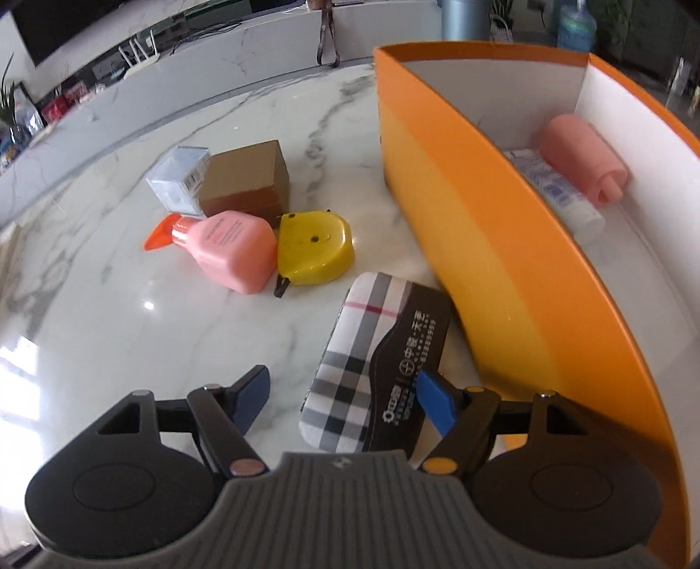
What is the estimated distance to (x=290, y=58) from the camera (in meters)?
1.255

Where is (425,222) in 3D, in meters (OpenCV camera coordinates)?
(0.049, -0.043, 0.190)

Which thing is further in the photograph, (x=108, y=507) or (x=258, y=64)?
(x=258, y=64)

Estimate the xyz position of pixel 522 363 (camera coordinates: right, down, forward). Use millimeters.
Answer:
(74, 28, 120)

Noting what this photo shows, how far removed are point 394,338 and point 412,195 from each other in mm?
90

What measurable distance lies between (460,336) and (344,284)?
82 mm

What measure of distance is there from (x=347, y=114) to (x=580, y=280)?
319 mm

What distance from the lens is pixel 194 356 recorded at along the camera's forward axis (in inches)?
7.90

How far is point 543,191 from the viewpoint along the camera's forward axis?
20.6 centimetres

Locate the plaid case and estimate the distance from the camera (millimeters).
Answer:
(372,363), 162 millimeters

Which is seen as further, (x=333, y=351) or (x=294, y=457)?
(x=333, y=351)

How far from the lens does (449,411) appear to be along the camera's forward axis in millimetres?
95

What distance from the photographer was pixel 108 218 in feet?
0.970

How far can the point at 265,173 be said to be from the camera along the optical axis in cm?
21.3

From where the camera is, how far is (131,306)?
0.229 meters

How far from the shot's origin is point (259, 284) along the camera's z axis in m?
0.211

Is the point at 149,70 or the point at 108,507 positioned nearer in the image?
the point at 108,507

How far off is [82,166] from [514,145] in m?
1.964
